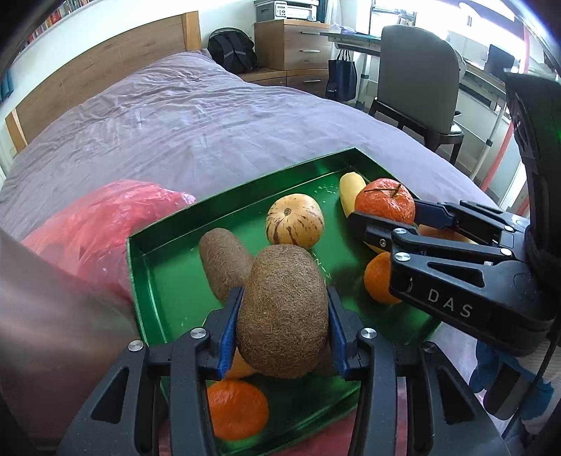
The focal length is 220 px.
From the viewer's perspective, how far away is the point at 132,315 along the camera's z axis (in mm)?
134

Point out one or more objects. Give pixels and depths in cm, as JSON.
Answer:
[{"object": "fuzzy brown kiwi", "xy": [284, 312], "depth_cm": 8.3}, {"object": "striped pale melon", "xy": [295, 219], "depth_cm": 17.4}]

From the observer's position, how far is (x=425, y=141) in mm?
717

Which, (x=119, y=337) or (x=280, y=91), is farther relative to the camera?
(x=280, y=91)

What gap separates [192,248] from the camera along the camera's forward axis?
206 mm

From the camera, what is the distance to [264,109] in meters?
0.431

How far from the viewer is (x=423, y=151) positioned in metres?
0.335

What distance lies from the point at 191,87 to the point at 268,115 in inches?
21.45

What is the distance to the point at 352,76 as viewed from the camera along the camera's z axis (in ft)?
3.919

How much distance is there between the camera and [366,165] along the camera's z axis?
25.8cm

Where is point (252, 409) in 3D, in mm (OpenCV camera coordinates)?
(-17, 103, 97)

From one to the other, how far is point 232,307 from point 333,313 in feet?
0.154

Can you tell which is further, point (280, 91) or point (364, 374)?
point (280, 91)

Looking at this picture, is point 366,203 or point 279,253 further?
point 366,203

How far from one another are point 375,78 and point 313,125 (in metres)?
1.498

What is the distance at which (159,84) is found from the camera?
699 mm

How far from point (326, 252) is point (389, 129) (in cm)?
36.4

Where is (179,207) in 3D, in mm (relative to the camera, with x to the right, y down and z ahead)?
(-110, -32, 214)
